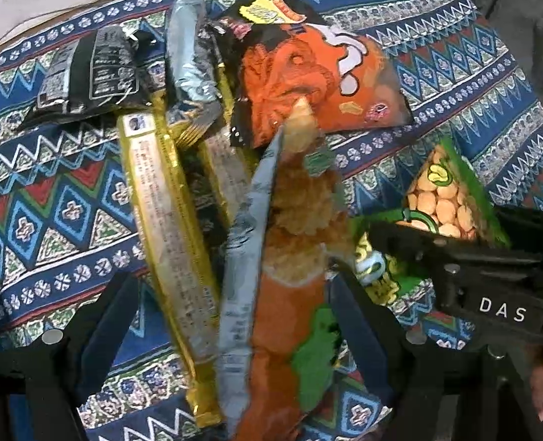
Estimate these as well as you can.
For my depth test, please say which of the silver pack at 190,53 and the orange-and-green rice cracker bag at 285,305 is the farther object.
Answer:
Of the silver pack at 190,53 and the orange-and-green rice cracker bag at 285,305, the more distant from the viewpoint is the silver pack.
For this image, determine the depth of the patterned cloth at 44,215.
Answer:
The patterned cloth at 44,215 lies at roughly 0.160 m from the camera.
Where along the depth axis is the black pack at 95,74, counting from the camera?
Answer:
The estimated depth of the black pack at 95,74 from the camera is 0.146 m.
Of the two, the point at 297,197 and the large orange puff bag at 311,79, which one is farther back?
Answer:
Between the point at 297,197 and the large orange puff bag at 311,79, the one lying at greater depth is the large orange puff bag at 311,79.
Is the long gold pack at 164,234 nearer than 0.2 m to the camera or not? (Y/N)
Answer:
Y
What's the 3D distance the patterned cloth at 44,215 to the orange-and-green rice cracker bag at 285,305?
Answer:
The patterned cloth at 44,215 and the orange-and-green rice cracker bag at 285,305 are 0.160 m apart.
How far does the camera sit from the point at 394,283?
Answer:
Looking through the camera, the point at 394,283 is about 0.165 m away.
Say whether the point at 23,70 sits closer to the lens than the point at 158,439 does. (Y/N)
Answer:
N
